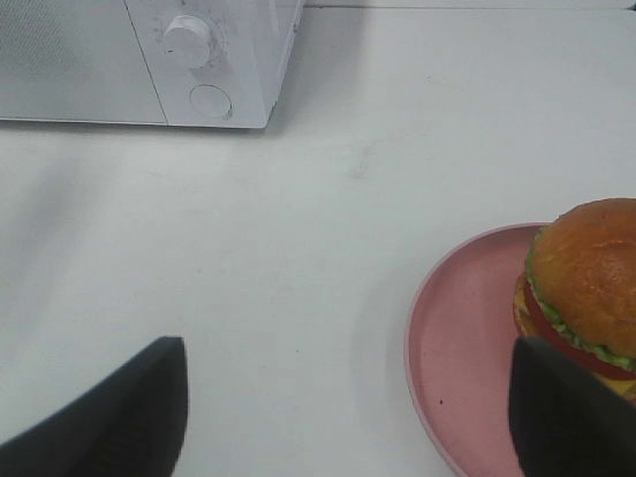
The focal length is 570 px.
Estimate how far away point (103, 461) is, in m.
0.079
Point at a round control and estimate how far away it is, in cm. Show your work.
Position in the image: (190, 40)
Edge pixels: (175, 58), (205, 23)
Apparent size = √((205 − 175)² + (58 − 23)²) = 46 px
Actual size ≈ 3.7 cm
Distance = focal length × actual size / apparent size = 570 × 3.7 / 46 = 45.8 cm
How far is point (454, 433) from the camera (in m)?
0.352
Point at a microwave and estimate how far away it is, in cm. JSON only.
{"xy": [126, 47], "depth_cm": 47.4}
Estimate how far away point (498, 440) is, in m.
0.349
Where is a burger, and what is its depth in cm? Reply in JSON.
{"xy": [618, 286], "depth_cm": 30.7}
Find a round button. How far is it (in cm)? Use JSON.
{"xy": [210, 101], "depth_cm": 50.7}
